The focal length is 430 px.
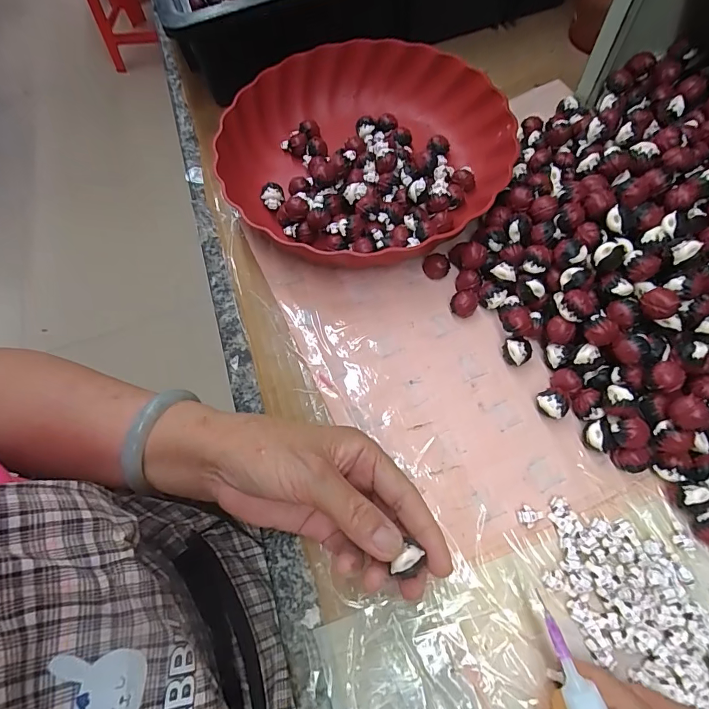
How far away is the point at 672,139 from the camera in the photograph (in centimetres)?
30.9

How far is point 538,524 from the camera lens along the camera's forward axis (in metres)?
0.269

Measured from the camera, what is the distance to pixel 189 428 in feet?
0.806

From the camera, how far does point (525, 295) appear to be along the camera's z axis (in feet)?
1.027

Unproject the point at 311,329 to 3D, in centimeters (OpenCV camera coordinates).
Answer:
(-3.4, -2.0, 34.1)

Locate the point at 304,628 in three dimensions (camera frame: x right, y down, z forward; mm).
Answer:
(-30, 166, 261)

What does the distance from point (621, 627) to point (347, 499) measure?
0.562ft

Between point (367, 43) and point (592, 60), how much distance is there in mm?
206

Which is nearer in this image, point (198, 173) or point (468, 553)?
point (468, 553)

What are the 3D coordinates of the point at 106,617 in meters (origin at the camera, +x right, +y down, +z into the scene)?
(-0.104, 0.111, 0.181)

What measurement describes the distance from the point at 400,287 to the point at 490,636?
24.5 centimetres

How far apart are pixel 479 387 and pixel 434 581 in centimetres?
13.1

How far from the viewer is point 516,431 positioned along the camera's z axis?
296mm

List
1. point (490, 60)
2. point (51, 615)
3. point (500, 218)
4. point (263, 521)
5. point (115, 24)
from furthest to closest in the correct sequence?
point (115, 24), point (490, 60), point (500, 218), point (263, 521), point (51, 615)

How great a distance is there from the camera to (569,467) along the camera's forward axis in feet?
0.933

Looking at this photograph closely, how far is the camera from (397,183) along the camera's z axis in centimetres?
37.6

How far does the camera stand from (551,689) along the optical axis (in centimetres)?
23.4

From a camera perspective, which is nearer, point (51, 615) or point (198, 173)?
point (51, 615)

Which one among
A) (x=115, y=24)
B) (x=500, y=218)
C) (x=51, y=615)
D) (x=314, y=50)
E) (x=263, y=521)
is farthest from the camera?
(x=115, y=24)

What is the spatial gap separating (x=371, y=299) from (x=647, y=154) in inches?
8.94

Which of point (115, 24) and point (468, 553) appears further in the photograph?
point (115, 24)

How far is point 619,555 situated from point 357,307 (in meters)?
0.237

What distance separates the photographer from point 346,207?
1.187ft
